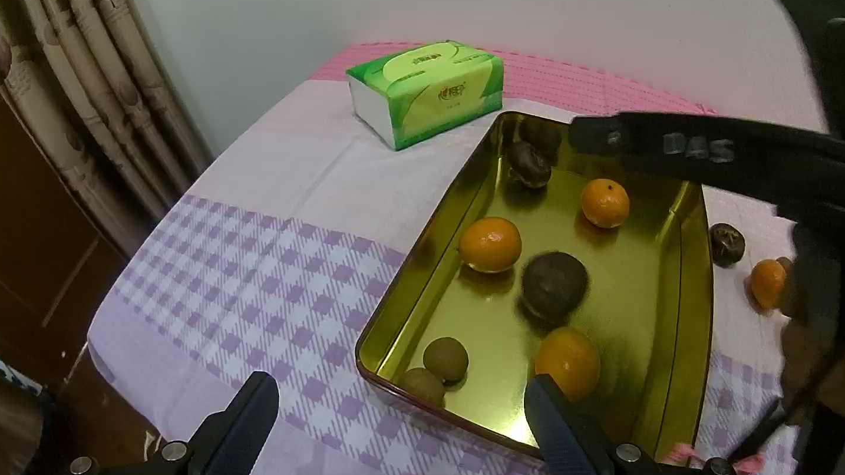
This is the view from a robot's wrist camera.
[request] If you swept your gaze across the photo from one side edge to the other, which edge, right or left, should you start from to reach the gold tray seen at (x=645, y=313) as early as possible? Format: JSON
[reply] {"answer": "right"}
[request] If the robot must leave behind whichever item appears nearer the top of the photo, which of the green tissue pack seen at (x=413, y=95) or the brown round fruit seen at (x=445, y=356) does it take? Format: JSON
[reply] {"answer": "the brown round fruit"}
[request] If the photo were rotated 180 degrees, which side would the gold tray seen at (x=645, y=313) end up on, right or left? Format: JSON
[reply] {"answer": "left"}
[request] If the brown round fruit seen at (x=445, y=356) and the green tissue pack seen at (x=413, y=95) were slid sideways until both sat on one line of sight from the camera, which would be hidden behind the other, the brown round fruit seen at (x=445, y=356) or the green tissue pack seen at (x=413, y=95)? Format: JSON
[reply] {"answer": "the green tissue pack"}
